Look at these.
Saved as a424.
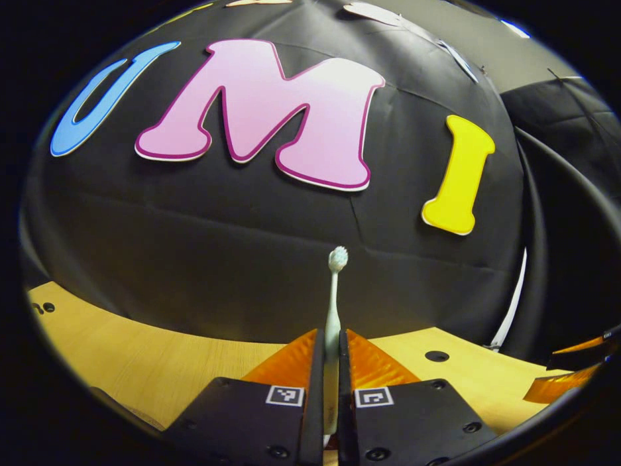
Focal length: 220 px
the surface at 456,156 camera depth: 36.0 cm
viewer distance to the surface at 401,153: 33.5 cm
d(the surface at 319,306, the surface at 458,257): 33.5 cm
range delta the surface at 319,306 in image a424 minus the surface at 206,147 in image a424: 9.2 cm
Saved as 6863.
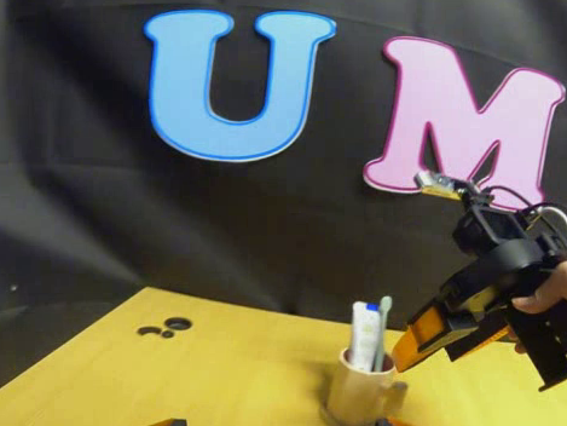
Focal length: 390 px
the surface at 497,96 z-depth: 59.7 cm
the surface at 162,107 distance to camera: 63.4 cm
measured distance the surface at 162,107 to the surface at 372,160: 37.8 cm
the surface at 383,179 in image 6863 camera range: 65.2 cm
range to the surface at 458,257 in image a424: 39.6 cm
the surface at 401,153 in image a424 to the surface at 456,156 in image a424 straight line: 16.3 cm
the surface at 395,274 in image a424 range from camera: 35.5 cm
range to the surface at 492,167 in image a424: 39.1 cm
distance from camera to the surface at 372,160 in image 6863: 64.6 cm
